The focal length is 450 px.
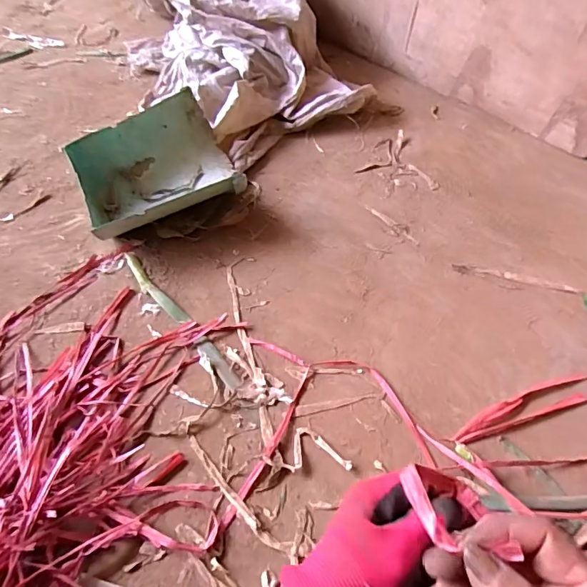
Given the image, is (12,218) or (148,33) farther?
(148,33)

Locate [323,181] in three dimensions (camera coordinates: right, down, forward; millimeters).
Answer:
(77, -283, 1147)

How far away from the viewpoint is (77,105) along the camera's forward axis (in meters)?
1.369

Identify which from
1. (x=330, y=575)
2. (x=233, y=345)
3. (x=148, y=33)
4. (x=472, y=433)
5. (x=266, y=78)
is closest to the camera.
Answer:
(x=330, y=575)

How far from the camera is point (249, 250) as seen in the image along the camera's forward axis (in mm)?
1021

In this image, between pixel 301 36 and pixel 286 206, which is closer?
pixel 286 206

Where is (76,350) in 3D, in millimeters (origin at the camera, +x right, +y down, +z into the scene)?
(-426, 113, 890)

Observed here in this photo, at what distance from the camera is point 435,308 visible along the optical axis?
914 millimetres

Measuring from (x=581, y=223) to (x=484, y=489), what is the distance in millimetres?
679

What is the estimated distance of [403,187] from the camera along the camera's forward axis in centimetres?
111.7

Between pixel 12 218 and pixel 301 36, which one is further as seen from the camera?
pixel 301 36

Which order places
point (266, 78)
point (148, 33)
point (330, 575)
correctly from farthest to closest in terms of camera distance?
point (148, 33), point (266, 78), point (330, 575)

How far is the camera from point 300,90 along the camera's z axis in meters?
1.252

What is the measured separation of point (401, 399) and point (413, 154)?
0.679m

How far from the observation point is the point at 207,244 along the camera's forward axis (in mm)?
1041

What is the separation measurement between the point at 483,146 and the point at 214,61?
0.776 metres

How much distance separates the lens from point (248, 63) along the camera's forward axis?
1213 millimetres

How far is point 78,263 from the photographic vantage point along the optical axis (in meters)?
1.017

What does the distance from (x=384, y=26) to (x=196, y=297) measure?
40.56 inches

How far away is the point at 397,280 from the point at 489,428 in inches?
13.29

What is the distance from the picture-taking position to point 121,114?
1.333 m

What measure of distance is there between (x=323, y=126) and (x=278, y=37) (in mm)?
265

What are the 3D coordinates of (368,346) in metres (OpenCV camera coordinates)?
(0.143, 0.102, 0.869)
